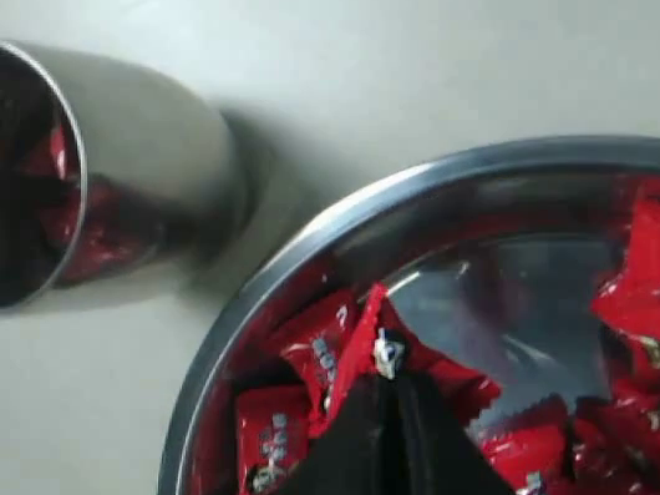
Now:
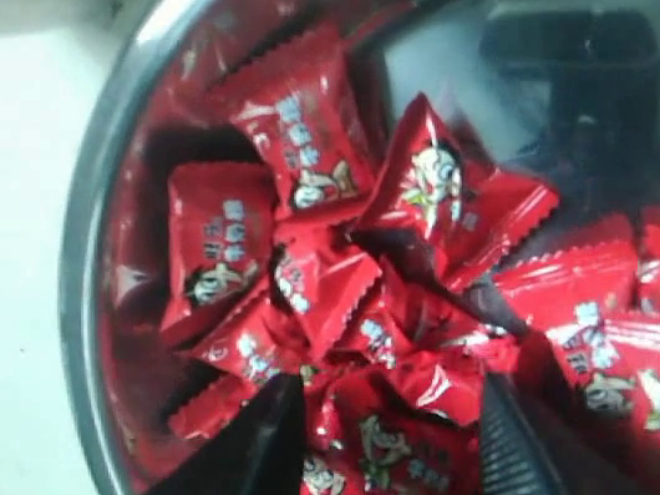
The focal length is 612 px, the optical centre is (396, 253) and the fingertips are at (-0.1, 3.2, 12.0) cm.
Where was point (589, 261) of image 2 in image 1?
[532, 440]
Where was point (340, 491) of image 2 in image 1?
out of view
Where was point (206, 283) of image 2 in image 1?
[261, 477]
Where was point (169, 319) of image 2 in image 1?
out of view
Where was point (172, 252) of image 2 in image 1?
[238, 456]
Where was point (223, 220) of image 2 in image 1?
[272, 428]
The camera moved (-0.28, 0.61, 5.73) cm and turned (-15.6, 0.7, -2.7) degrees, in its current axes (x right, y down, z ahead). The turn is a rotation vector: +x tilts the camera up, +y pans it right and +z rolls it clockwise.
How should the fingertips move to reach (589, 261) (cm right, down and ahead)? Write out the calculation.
Match in image 1: (532, 440)
Lens distortion: small
Corrected for the turn = (532, 440) rotated by (15.6, -0.7, 2.7) degrees = (514, 273)
Shift in x = 514 - 589 = -75 px
Pixels from centre = 514 - 396 = 118 px
Depth = (focal length × move right - pixels from centre × move ahead) / shift = (612 × (-0.28) - 118 × 5.73) / (-75) = (-171.36 - 676.14) / (-75) = -847.5 / (-75) = 11.3 cm
Right of the camera = (x - centre x) × depth / focal length = (589 - 396) × 11.3 / 612 = 3.6 cm
Down from the camera = (y - centre y) × depth / focal length = (261 - 253) × 11.3 / 612 = 0.1 cm
Offset = (right, down, depth) - fingertips = (3.6, 0.1, 11.3) - (-0.1, 3.2, 12.0) = (3.7, -3.1, -0.7) cm
Between the fingers? no
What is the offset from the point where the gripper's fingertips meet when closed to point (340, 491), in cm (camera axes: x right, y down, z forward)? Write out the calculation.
Match in image 1: out of view, so can't triangulate
Depth ≈ 14.2 cm
Right of the camera = (x - centre x) × depth / focal length = (340 - 396) × 14.2 / 612 = -1.3 cm
Down from the camera = (y - centre y) × depth / focal length = (491 - 253) × 14.2 / 612 = 5.5 cm
Offset = (right, down, depth) - fingertips = (-1.3, 5.5, 14.2) - (-0.1, 3.2, 12.0) = (-1.2, 2.3, 2.2) cm
Between the fingers? no
